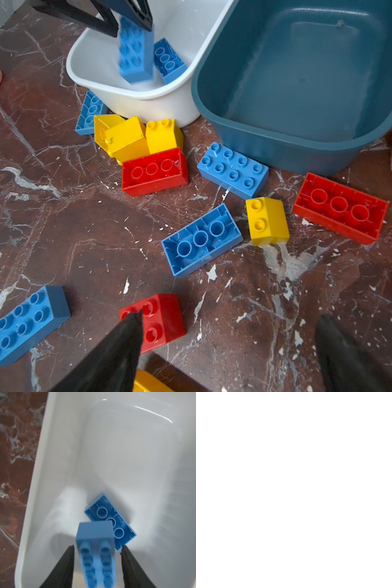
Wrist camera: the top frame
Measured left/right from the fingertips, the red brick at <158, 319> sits 5 cm left.
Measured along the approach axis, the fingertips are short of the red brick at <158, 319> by 4 cm.
